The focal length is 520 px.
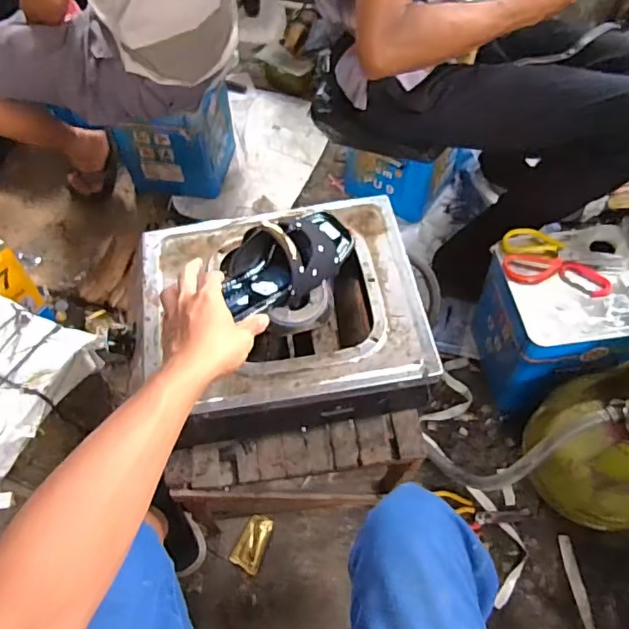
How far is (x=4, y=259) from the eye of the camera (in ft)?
3.384

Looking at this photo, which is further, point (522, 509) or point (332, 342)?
point (522, 509)

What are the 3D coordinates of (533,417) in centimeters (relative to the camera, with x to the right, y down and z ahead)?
(40.0, 19.2, 93.9)

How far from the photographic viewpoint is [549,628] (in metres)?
0.855

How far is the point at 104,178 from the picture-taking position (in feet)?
4.447

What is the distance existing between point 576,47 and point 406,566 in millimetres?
983

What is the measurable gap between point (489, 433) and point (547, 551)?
24.2 cm

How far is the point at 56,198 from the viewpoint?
1395 millimetres

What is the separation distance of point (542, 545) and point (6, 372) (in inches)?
38.09

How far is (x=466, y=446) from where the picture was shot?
1.032m

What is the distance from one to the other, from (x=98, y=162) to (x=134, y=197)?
13.4 centimetres

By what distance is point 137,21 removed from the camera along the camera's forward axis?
994 millimetres

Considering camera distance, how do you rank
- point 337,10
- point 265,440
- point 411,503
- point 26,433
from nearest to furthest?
1. point 411,503
2. point 265,440
3. point 26,433
4. point 337,10

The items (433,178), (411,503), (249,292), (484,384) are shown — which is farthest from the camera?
(433,178)

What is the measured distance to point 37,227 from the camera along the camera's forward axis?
133.7 centimetres

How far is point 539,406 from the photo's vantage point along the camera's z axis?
3.057 feet

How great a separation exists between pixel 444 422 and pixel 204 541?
520mm

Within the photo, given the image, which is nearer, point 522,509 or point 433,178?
point 522,509

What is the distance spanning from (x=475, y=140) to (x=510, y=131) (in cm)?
6.3

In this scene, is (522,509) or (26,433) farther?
(522,509)

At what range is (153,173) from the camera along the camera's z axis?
1.361 metres

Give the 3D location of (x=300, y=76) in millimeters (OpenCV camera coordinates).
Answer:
(-41, -679, 1565)

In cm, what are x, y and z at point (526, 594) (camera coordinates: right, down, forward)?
(37.2, 49.4, 87.5)
